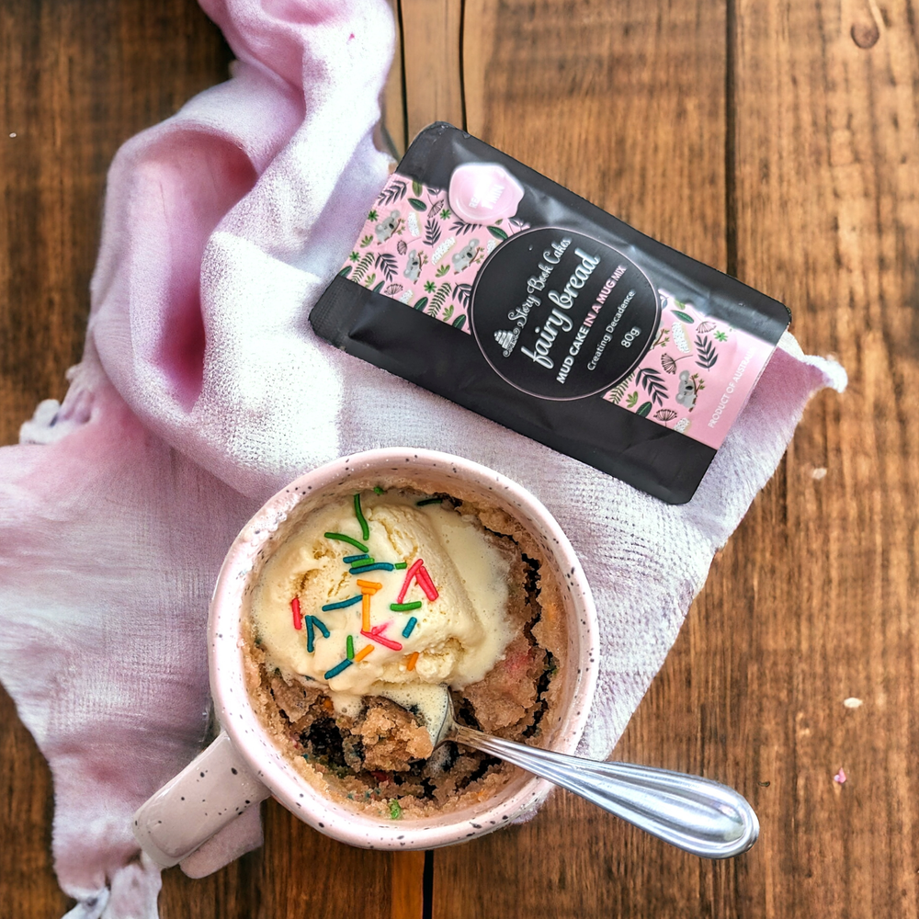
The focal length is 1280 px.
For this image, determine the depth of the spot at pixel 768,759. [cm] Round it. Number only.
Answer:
39
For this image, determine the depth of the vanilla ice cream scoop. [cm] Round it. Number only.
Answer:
34
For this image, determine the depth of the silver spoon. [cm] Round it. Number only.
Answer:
32
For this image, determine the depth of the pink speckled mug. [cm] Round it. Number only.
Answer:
32
